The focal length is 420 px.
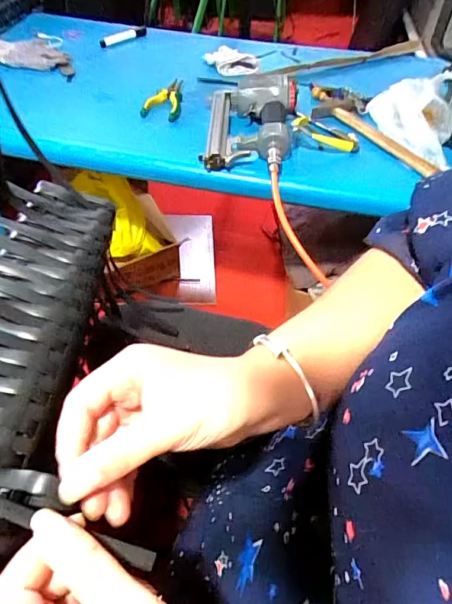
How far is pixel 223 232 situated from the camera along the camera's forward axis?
133.8cm

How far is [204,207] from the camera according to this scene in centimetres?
136.7

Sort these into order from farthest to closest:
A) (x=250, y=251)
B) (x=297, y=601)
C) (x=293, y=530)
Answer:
1. (x=250, y=251)
2. (x=293, y=530)
3. (x=297, y=601)

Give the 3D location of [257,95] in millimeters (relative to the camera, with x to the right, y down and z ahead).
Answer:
(57, -379, 784)

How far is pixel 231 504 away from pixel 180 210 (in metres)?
1.162

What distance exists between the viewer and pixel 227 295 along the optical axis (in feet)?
3.987

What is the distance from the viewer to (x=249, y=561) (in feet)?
0.940

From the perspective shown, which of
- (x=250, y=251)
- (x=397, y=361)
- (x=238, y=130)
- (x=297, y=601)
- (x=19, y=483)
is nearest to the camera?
(x=19, y=483)

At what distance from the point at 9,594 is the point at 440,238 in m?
0.313

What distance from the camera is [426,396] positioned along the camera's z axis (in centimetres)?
19.3

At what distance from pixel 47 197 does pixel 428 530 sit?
1.065ft

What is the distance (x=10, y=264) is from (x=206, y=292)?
100.5 cm

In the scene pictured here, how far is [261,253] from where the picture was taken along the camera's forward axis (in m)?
1.328

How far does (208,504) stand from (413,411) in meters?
0.248

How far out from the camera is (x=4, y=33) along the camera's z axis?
1.025 m

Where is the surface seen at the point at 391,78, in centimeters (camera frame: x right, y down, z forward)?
(38.9, -52.4, 101.7)

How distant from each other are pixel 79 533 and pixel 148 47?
1.105 meters

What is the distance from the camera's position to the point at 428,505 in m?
0.168

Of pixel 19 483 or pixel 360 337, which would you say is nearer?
pixel 19 483

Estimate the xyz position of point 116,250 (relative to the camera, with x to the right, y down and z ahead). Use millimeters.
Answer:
(-271, -128, 1033)

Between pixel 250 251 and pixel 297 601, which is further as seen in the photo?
pixel 250 251

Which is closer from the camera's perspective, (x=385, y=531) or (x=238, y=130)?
(x=385, y=531)

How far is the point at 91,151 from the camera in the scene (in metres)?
0.720
